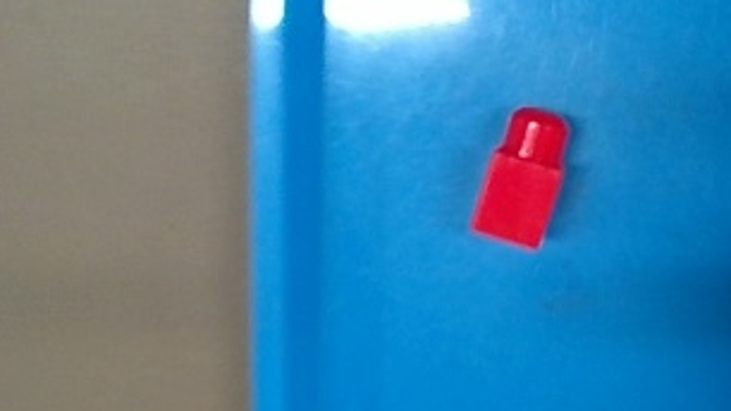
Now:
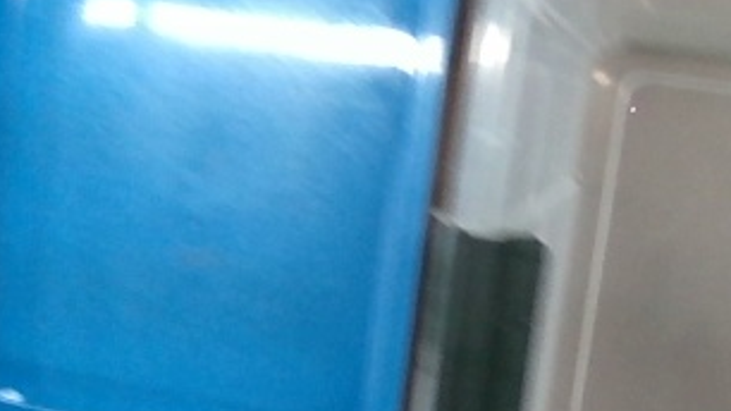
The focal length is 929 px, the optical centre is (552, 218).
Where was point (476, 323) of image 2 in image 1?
out of view
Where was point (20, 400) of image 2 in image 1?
out of view
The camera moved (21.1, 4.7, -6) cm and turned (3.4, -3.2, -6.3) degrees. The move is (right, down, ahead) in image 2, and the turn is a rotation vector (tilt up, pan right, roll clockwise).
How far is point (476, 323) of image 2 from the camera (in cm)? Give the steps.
Match in image 1: out of view, so can't triangulate
Estimated depth ≈ 30.0 cm
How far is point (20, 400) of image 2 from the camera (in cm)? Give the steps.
Match in image 1: out of view, so can't triangulate
Estimated depth ≈ 50.7 cm
